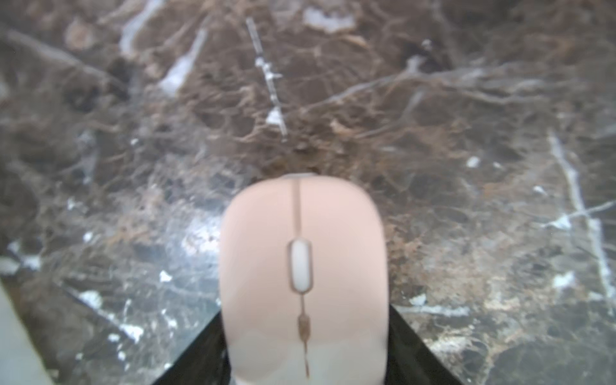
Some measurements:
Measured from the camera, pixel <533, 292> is 9.4 centimetres away.
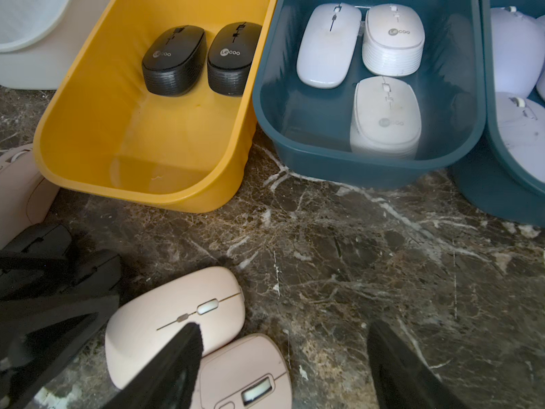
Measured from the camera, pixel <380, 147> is 18.8 centimetres away.
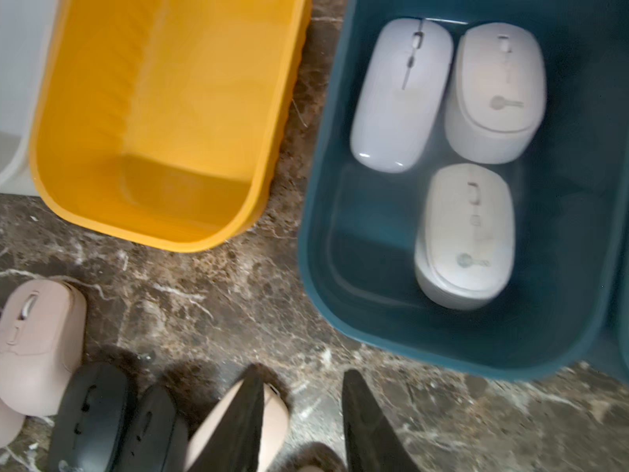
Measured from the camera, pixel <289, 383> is 21.5 centimetres away.
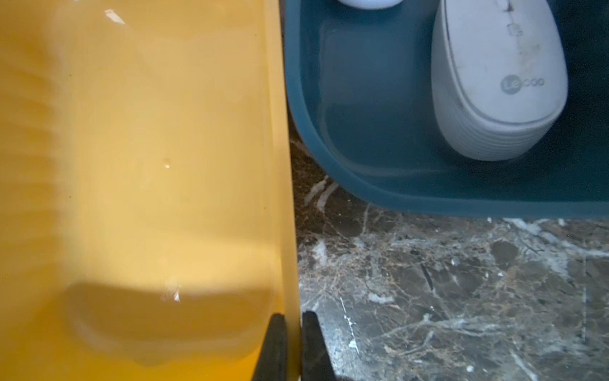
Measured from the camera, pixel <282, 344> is 7.6 centimetres away.
